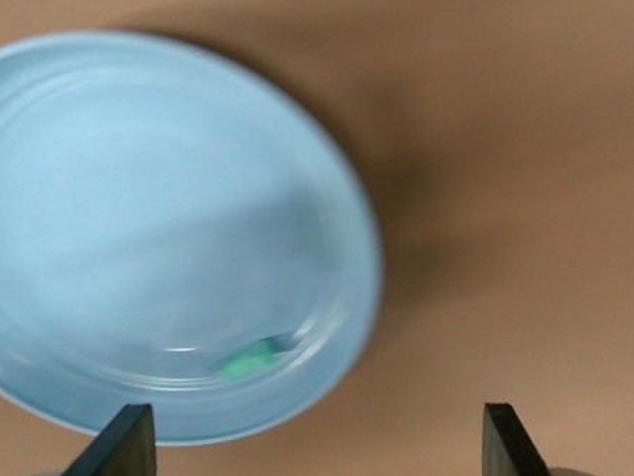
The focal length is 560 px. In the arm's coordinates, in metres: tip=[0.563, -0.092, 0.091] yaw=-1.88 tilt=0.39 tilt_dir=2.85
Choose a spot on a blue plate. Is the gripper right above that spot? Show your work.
Blue plate: at (129, 224)
Where the gripper would land: (329, 255)
Gap right in the picture ≈ -0.087 m
Gap up in the picture ≈ 0.013 m
Picture right, in the arm's axes = (cos(yaw), sin(yaw)) = (cos(-1.88), sin(-1.88)) = (-0.304, -0.953)
Picture up, in the arm's axes = (-sin(yaw), cos(yaw)) = (0.953, -0.304)
Move = gap right · picture right + gap up · picture up = -0.087 · (-0.304, -0.953) + 0.013 · (0.953, -0.304) = (0.039, 0.079) m
Target = tip + move = (0.563, -0.092) + (0.039, 0.079) = (0.602, -0.013) m
Length of the move = √(0.039² + 0.079²) = 0.088 m
Lined up (within 0.02 m)? 0.088 ≥ 0.02, so no
